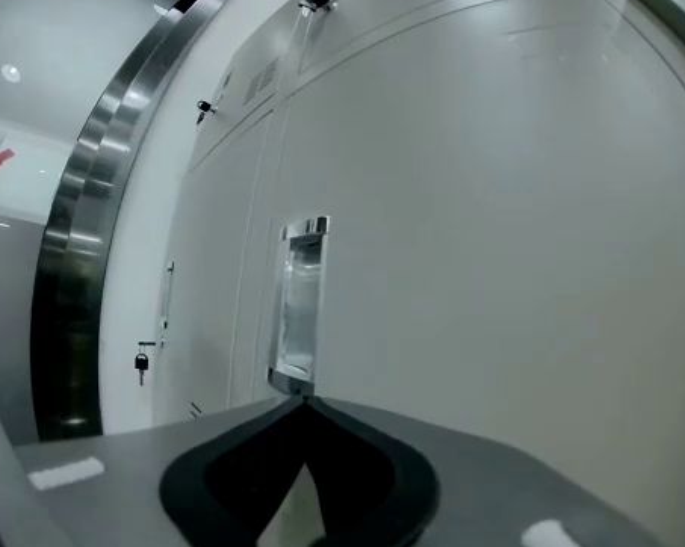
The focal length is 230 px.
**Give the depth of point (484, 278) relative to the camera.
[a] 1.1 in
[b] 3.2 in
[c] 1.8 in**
[b] 3.2 in

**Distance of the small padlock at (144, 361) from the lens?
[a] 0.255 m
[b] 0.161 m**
[a] 0.255 m

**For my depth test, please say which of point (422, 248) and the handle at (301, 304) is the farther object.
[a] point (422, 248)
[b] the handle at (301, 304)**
[b] the handle at (301, 304)

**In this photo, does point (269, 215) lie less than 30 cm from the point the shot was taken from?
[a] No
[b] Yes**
[b] Yes

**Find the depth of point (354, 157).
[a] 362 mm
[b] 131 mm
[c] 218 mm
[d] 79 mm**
[b] 131 mm

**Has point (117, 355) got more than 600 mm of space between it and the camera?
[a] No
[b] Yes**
[a] No

